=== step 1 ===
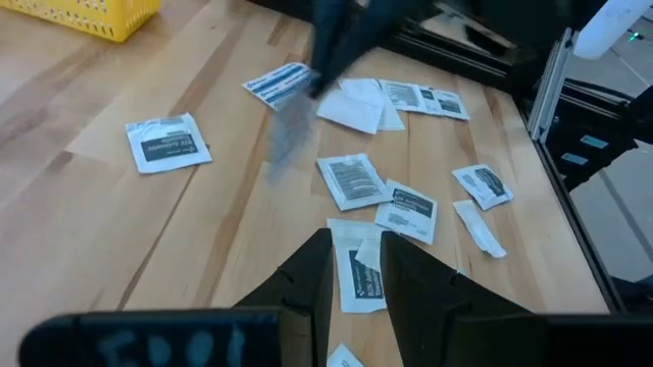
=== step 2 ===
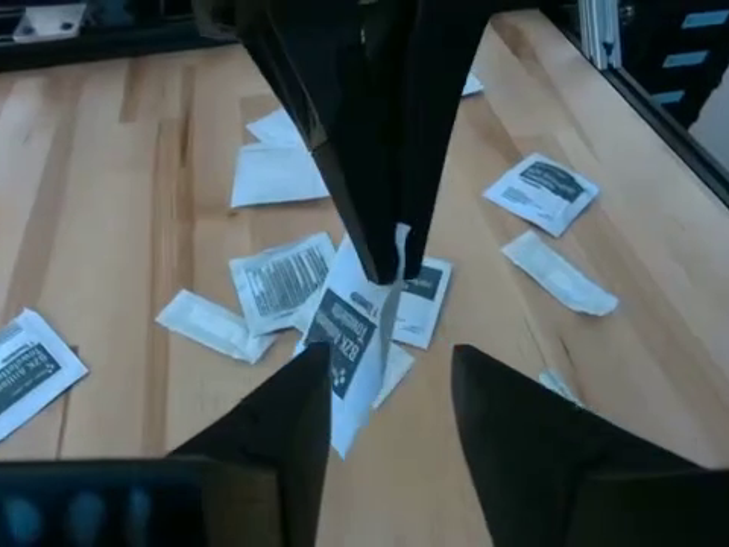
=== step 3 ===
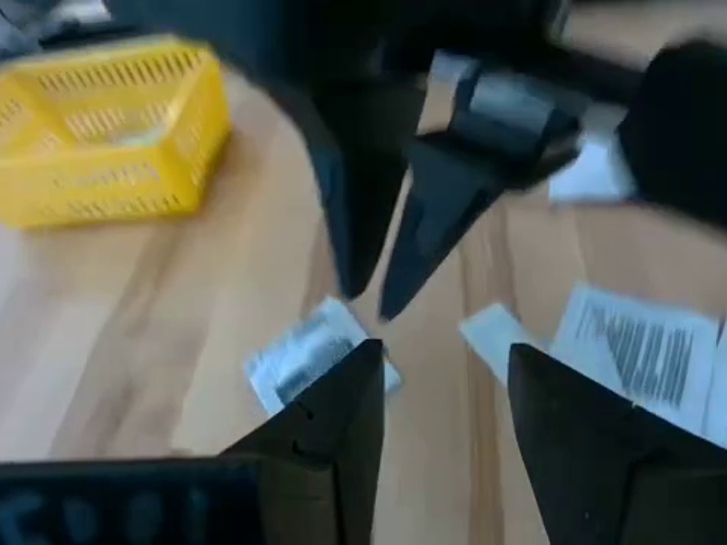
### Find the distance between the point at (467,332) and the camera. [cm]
20.3

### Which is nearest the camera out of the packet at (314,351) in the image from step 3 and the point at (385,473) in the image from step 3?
point at (385,473) in the image from step 3

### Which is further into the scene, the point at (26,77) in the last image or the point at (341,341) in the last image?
point at (26,77) in the last image

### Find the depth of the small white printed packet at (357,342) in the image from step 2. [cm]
11.7

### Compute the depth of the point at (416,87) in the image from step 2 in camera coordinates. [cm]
10.1

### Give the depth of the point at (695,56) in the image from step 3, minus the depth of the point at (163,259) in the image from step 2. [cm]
-18.9

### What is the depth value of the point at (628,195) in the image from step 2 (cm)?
29.4

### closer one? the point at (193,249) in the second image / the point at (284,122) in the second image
point at (193,249) in the second image

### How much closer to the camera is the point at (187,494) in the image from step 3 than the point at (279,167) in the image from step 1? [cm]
23.6

